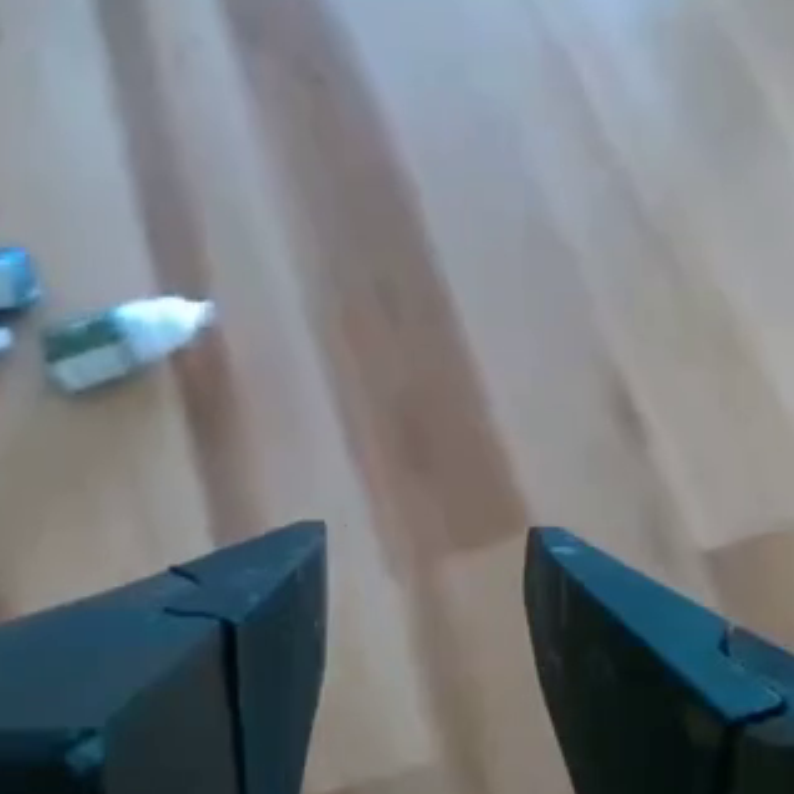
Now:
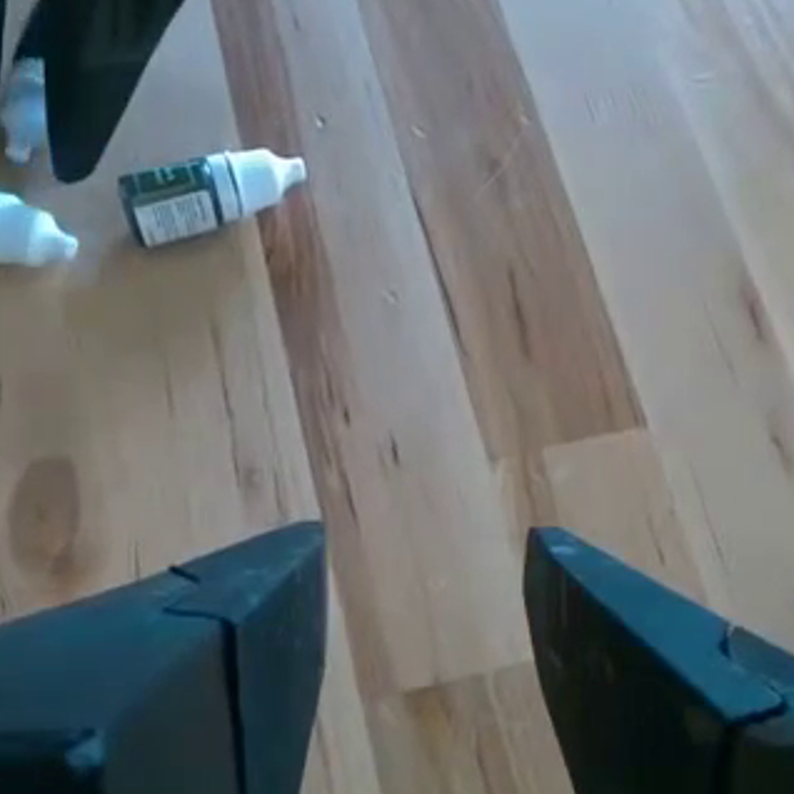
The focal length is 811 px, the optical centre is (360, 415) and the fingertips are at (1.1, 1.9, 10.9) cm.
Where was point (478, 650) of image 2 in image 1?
[384, 756]
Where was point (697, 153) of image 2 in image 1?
[575, 263]
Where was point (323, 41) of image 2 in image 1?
[231, 186]
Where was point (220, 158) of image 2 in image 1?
[133, 309]
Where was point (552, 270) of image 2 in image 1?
[444, 386]
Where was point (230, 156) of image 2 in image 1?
[142, 305]
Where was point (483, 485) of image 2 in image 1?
[384, 600]
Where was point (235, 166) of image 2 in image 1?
[147, 314]
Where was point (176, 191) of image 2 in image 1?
[90, 344]
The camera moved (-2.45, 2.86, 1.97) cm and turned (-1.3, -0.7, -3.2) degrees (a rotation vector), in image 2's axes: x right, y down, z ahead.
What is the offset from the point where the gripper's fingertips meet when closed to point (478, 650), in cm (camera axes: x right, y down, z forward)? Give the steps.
Match in image 1: (384, 756)
Lens distortion: small
With the camera's turn undone = (384, 756) rotated by (1.3, 0.7, 3.2) degrees = (375, 736)
Shift in x = 375 − 478 = -103 px
Pixels from centre = 375 − 360 = 15 px
Depth = (focal length × move right − pixels from centre × move ahead) / shift = (811 × (-2.45) − 15 × 1.97) / (-103) = (-1986.95 − 29.55) / (-103) = -2016.5 / (-103) = 19.6 cm
Right of the camera = (x − centre x) × depth / focal length = (478 − 360) × 19.6 / 811 = 2.9 cm
Down from the camera = (y − centre y) × depth / focal length = (650 − 415) × 19.6 / 811 = 5.7 cm
Offset = (right, down, depth) − fingertips = (2.9, 5.7, 19.6) − (1.1, 1.9, 10.9) = (1.8, 3.8, 8.7) cm
Between the fingers? no
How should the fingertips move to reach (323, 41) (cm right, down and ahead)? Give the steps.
Match in image 1: (231, 186)
Lens distortion: small
With the camera's turn undone = (231, 186) rotated by (1.3, 0.7, 3.2) degrees = (254, 160)
Shift in y = 160 − 41 = 119 px
Pixels from centre = 160 − 415 = -255 px
Depth = (focal length × move down − pixels from centre × move ahead) / shift = (811 × 2.86 − (-255) × 1.97) / 119 = (2319.46 − (-502.35)) / 119 = 2821.81 / 119 = 23.7 cm
Right of the camera = (x − centre x) × depth / focal length = (323 − 360) × 23.7 / 811 = -1.1 cm
Down from the camera = (y − centre y) × depth / focal length = (41 − 415) × 23.7 / 811 = -10.9 cm
Offset = (right, down, depth) − fingertips = (-1.1, -10.9, 23.7) − (1.1, 1.9, 10.9) = (-2.2, -12.8, 12.8) cm
Between the fingers? no
